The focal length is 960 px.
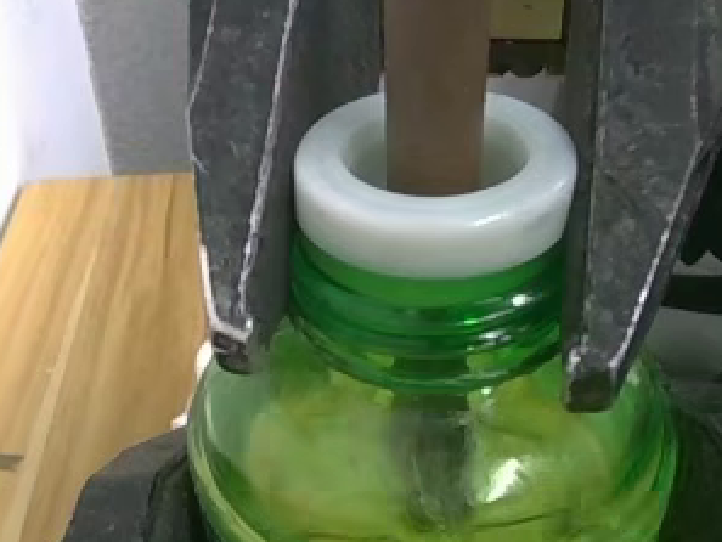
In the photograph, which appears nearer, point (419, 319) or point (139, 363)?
point (419, 319)

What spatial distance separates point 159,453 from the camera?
0.08 meters

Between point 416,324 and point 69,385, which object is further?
point 69,385

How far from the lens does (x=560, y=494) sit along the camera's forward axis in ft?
0.23

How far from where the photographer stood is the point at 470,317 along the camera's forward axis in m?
0.07

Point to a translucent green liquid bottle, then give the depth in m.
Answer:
[421,523], 0.070 m

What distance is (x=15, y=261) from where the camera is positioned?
1.498ft

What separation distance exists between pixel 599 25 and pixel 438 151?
0.059 feet

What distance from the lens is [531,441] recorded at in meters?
0.07

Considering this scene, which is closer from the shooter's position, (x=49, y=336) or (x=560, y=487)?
(x=560, y=487)

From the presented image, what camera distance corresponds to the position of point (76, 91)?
707 mm

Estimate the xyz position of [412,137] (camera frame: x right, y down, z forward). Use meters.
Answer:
(0.003, -0.009, 0.068)

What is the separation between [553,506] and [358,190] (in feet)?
0.09

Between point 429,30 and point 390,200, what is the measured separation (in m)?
0.01

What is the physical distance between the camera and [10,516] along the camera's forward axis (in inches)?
12.89

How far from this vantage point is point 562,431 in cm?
7.1

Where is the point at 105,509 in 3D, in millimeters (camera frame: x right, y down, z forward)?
(-20, 19, 75)
